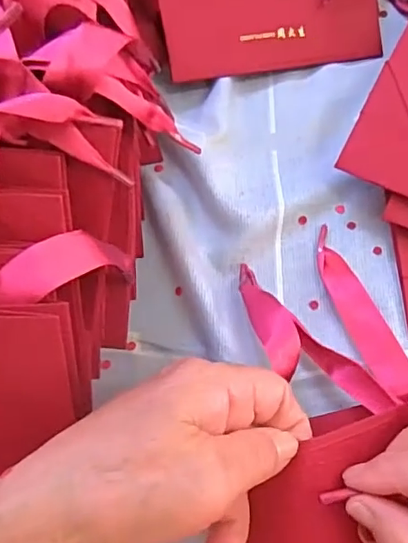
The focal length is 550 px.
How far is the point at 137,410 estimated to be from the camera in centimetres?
19.0

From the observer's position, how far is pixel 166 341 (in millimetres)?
303

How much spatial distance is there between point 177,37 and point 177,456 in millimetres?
269

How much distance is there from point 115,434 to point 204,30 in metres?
0.269

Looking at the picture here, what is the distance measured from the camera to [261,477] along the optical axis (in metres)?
0.195

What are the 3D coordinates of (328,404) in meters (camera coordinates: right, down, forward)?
(0.066, 0.071, 0.281)

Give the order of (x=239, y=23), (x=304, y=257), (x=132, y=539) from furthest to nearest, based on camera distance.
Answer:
(x=239, y=23), (x=304, y=257), (x=132, y=539)

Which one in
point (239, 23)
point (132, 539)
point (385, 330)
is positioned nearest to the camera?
point (132, 539)

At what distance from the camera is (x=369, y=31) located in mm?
364

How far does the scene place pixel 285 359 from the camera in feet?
0.852

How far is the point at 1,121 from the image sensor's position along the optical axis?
23.9 cm

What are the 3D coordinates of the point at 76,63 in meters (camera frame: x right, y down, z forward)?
(-0.052, -0.086, 0.241)

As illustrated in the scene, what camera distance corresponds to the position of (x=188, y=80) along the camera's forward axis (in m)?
0.356

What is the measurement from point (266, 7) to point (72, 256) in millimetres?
226

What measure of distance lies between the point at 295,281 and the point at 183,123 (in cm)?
11.9

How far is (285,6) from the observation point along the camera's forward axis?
0.360 metres

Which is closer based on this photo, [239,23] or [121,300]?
[121,300]

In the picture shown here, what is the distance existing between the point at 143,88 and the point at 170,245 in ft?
0.271

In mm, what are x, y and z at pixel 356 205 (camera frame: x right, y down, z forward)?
(92, -39, 325)

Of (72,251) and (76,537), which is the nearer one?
(76,537)

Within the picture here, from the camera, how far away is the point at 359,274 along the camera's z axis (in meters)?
0.307

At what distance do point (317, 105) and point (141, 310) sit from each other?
171 millimetres

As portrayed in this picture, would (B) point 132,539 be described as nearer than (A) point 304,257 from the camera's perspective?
Yes
